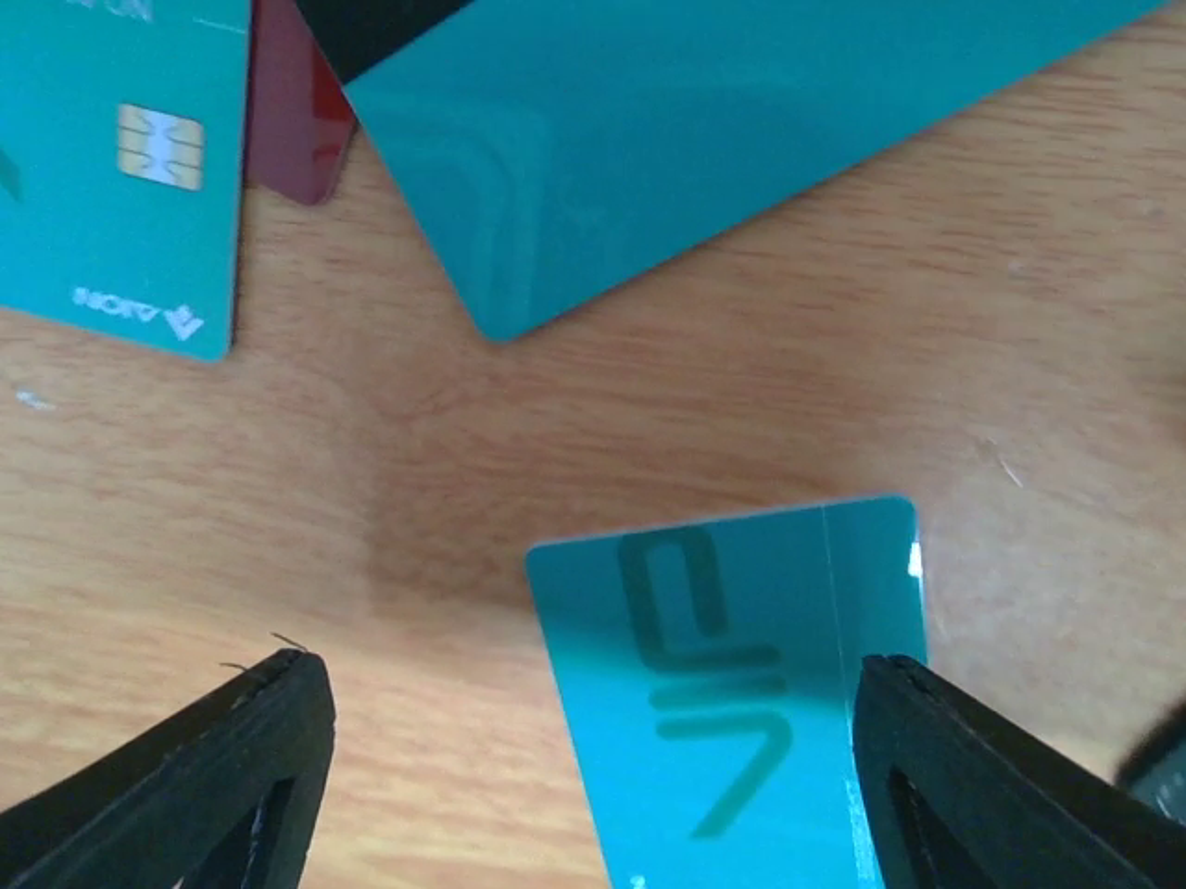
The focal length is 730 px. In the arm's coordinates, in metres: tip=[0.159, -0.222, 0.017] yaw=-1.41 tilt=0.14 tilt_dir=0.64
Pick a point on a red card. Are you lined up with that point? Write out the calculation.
Red card: pixel (302, 121)
Spot straight below the gripper: (598, 640)
Gap right in the picture: about -0.037 m
Gap up in the picture: about 0.071 m
Picture right, in the arm's axes = (cos(yaw), sin(yaw)) = (cos(-1.41), sin(-1.41)) = (0.160, -0.987)
Picture up, in the arm's axes = (-sin(yaw), cos(yaw)) = (0.987, 0.160)
Move = gap right * picture right + gap up * picture up = -0.037 * (0.160, -0.987) + 0.071 * (0.987, 0.160) = (0.064, 0.048) m
Goal = tip + move = (0.159, -0.222) + (0.064, 0.048) = (0.223, -0.174) m
Length of the move = sqrt(0.064^2 + 0.048^2) = 0.080 m
Lined up (within 0.02 m)? 0.080 >= 0.02, so no
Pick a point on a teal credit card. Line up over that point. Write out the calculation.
Teal credit card: pixel (710, 639)
Spot straight below the gripper: (598, 640)
Gap right in the picture: about 0.016 m
Gap up in the picture: about 0.001 m
Picture right, in the arm's axes = (cos(yaw), sin(yaw)) = (cos(-1.41), sin(-1.41)) = (0.160, -0.987)
Picture up, in the arm's axes = (-sin(yaw), cos(yaw)) = (0.987, 0.160)
Move = gap right * picture right + gap up * picture up = 0.016 * (0.160, -0.987) + 0.001 * (0.987, 0.160) = (0.004, -0.016) m
Goal = tip + move = (0.159, -0.222) + (0.004, -0.016) = (0.163, -0.238) m
Length of the move = sqrt(0.004^2 + (-0.016)^2) = 0.016 m
Lined up to begin with (within 0.02 m)? 0.016 < 0.02, so yes
